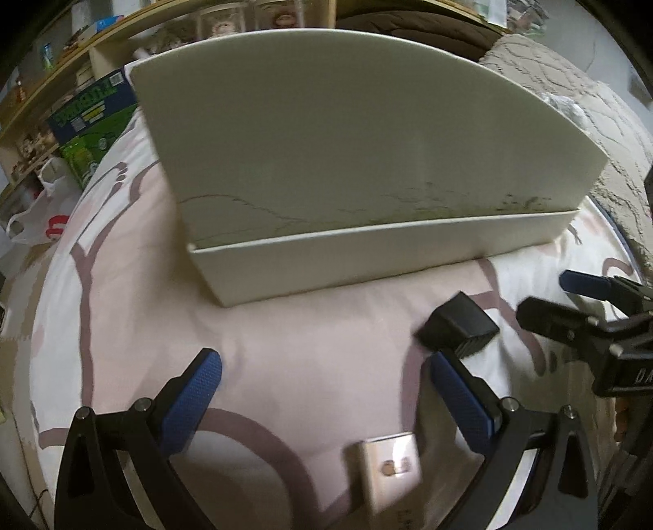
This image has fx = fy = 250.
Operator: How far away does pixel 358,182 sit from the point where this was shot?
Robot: 3.2in
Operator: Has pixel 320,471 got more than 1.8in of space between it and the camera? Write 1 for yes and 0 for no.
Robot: 1
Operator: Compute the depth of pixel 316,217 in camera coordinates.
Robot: 3.6in
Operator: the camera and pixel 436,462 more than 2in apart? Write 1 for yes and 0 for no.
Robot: 1
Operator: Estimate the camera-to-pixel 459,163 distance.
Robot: 3.2in
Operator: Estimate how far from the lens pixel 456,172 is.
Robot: 3.3in
